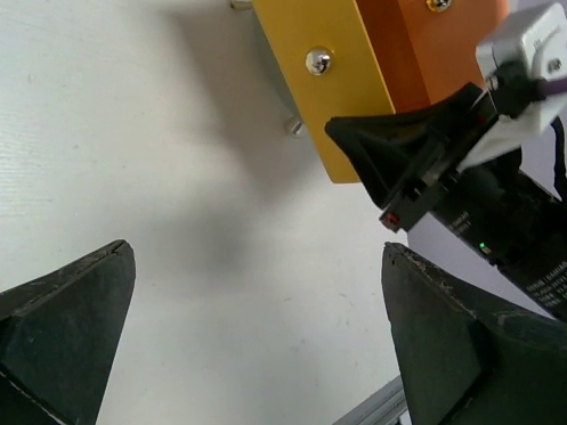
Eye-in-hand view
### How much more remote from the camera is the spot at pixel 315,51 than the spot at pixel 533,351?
Roughly 27.2 centimetres.

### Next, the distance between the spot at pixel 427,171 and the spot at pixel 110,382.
It's about 26.0 centimetres.

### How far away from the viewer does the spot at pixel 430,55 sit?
39.4 centimetres.

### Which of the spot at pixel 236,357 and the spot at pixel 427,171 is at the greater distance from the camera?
The farther one is the spot at pixel 236,357.

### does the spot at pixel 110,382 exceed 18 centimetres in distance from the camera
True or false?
True

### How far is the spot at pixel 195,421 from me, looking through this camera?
The camera is 37.3 centimetres from the spot at pixel 195,421.

